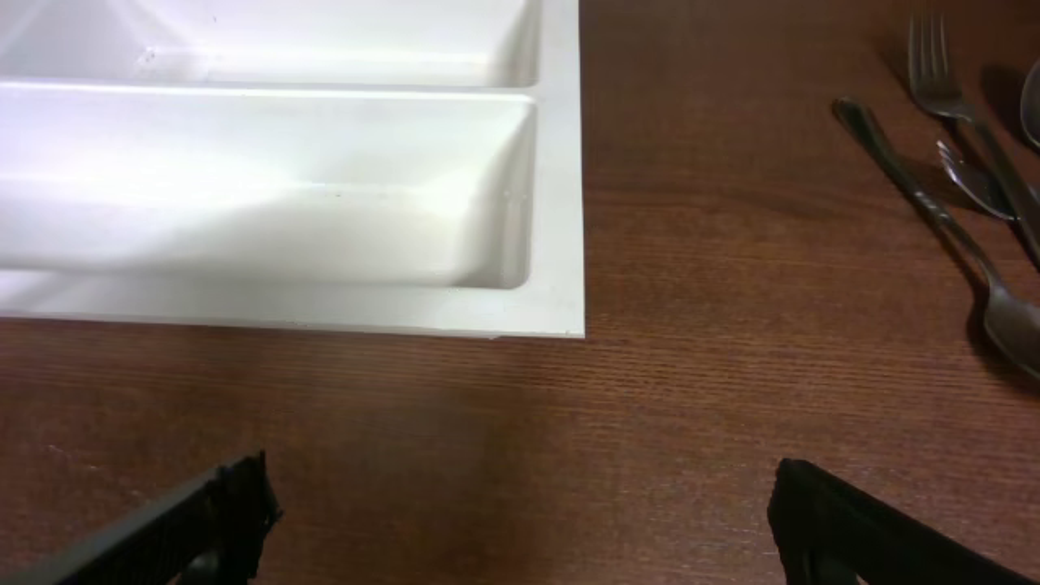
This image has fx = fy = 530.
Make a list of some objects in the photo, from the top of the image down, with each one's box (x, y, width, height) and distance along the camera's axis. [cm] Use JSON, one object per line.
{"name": "white plastic tray", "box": [0, 0, 583, 336], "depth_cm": 24.1}
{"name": "metal fork", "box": [908, 13, 132, 249], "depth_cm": 29.4}
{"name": "metal spoon", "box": [834, 98, 206, 281], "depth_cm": 21.4}

